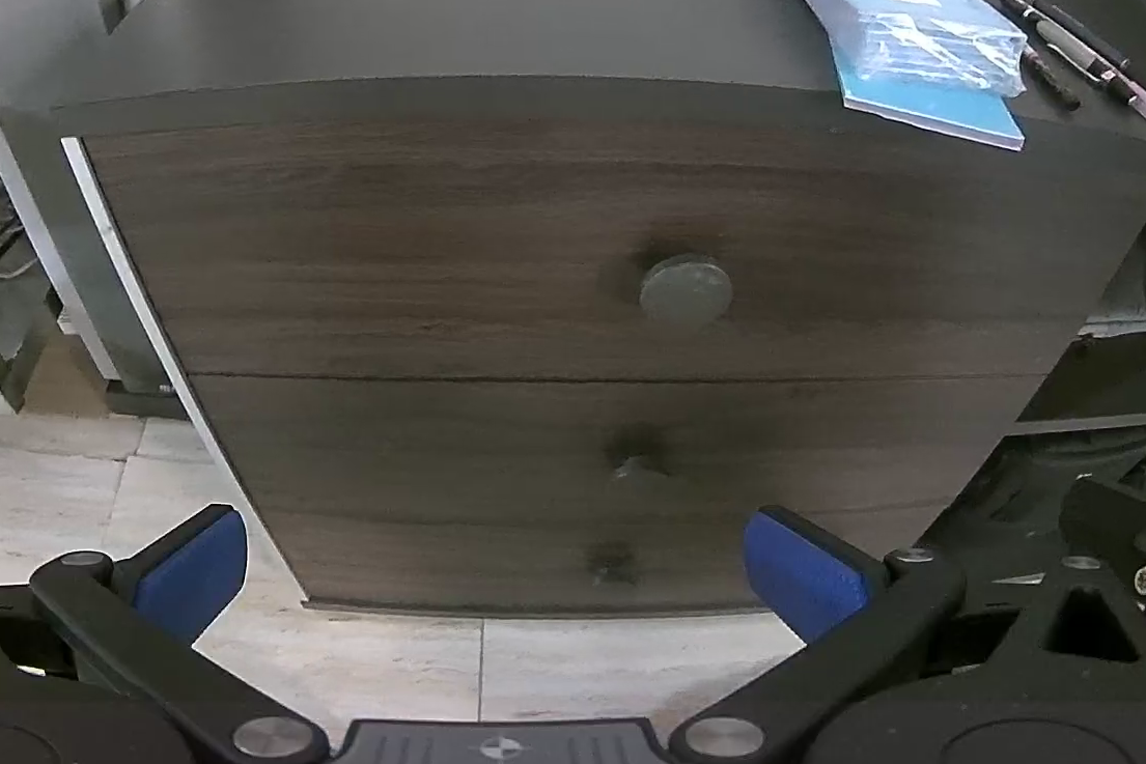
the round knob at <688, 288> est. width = 4.7 cm
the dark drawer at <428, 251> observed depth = 37.8 cm
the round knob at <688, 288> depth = 37.7 cm
